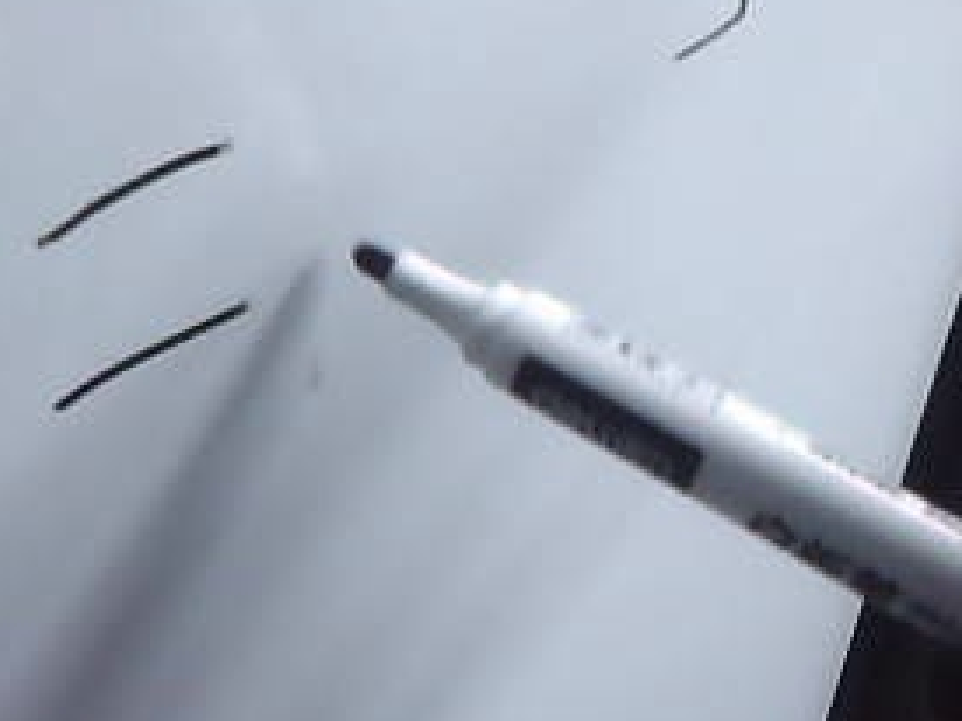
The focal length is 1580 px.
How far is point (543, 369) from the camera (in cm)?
21.4
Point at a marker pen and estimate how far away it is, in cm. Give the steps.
Location: (701, 435)
Endpoints: (763, 536), (811, 443)
Size in the image = √((811 - 763)² + (536 - 443)²) = 105 px
Actual size ≈ 1.4 cm
Depth = focal length × actual size / size in the image = 1580 × 1.4 / 105 = 21.1 cm
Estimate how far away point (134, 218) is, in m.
0.210
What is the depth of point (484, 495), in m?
0.301
